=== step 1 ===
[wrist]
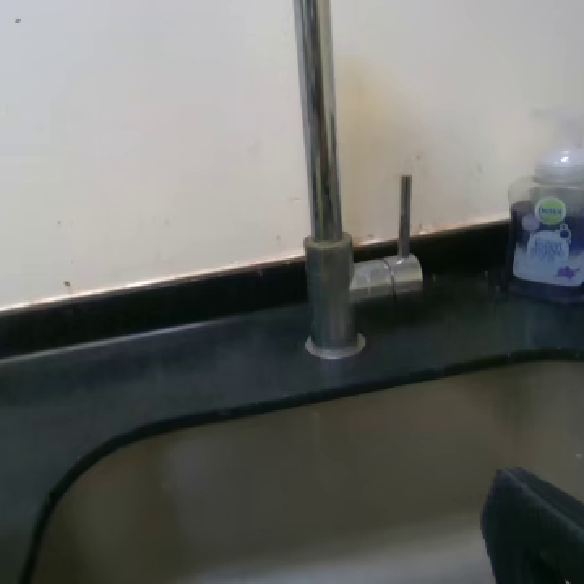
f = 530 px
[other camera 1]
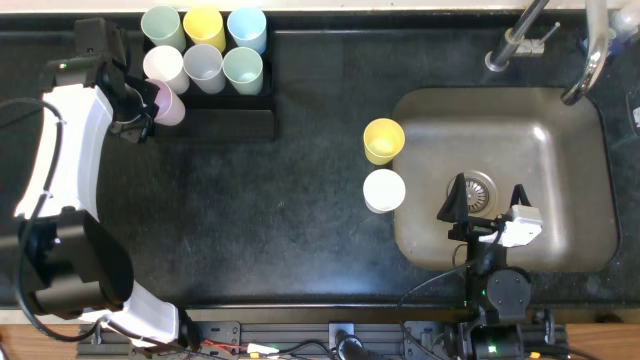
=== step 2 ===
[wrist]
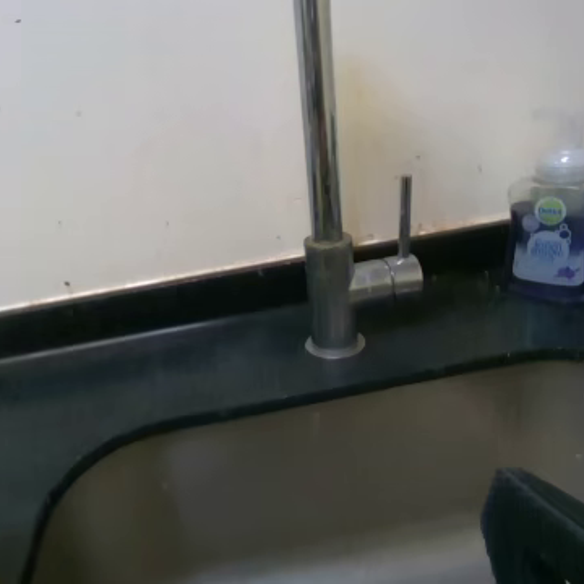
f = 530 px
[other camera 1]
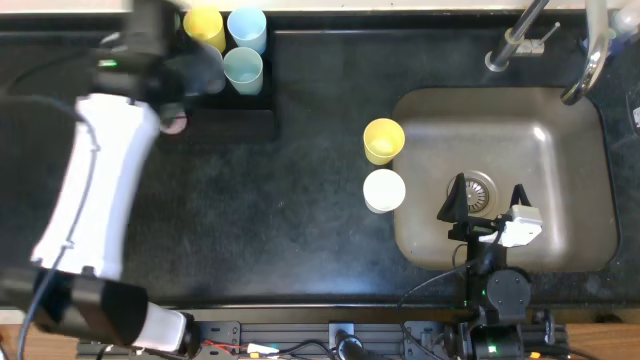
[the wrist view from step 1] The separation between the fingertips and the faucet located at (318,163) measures 33.7 cm.
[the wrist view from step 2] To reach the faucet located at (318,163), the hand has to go right.
